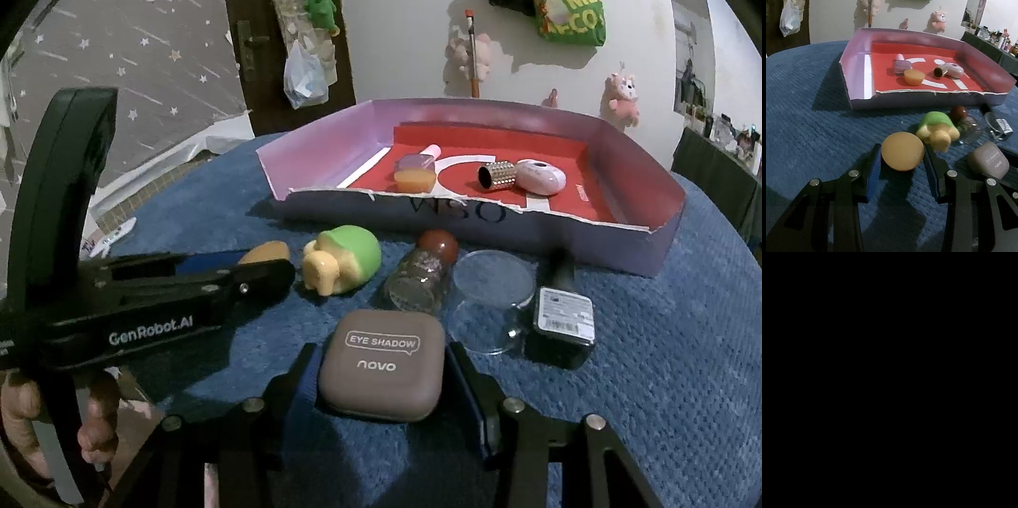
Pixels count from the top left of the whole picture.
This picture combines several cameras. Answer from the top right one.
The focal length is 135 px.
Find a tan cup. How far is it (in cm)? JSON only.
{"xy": [913, 77], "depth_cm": 21.9}
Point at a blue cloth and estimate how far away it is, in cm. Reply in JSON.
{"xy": [794, 116], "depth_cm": 14.4}
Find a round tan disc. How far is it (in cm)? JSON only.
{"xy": [902, 154], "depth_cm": 11.2}
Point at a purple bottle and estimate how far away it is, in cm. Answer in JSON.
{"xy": [901, 66], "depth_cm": 24.3}
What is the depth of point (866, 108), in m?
0.169
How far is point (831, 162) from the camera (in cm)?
11.6
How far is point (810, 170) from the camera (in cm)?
10.3
